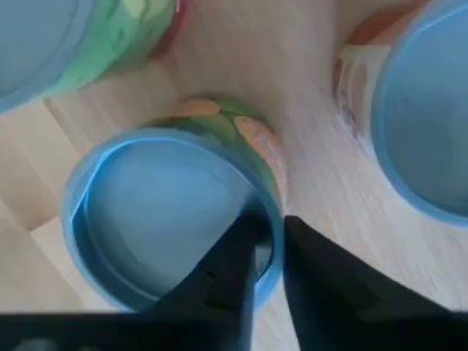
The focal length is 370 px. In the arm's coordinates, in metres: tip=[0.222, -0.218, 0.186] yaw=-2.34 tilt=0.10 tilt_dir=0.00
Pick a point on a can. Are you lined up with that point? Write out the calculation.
Can: pixel (164, 185)
Where the gripper would land: (262, 239)
Offset right in the image: about -0.028 m
Offset up in the image: about 0.016 m
Image right, in the arm's axes = (cos(yaw), sin(yaw)) = (cos(-2.34), sin(-2.34)) = (-0.696, -0.718)
Image up, in the arm's axes = (-sin(yaw), cos(yaw)) = (0.718, -0.696)
Move = offset right * image right + offset up * image up = -0.028 * (-0.696, -0.718) + 0.016 * (0.718, -0.696) = (0.031, 0.009) m
New position = tip + move = (0.222, -0.218) + (0.031, 0.009) = (0.253, -0.209) m
Distance to move = sqrt(0.031^2 + 0.009^2) = 0.032 m
Lined up (within 0.02 m)? 0.032 >= 0.02, so no
